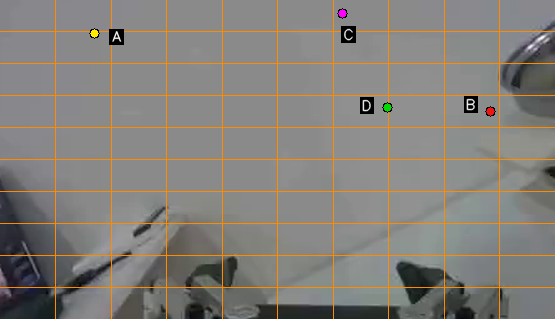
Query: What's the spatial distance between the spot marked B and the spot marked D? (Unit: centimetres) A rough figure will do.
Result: 16cm
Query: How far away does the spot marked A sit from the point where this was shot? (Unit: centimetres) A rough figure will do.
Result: 67cm
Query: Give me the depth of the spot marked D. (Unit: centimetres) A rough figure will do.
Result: 63cm
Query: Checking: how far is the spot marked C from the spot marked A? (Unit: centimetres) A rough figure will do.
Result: 39cm
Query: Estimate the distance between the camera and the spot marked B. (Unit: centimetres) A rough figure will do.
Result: 61cm
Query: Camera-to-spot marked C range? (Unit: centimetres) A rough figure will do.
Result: 60cm
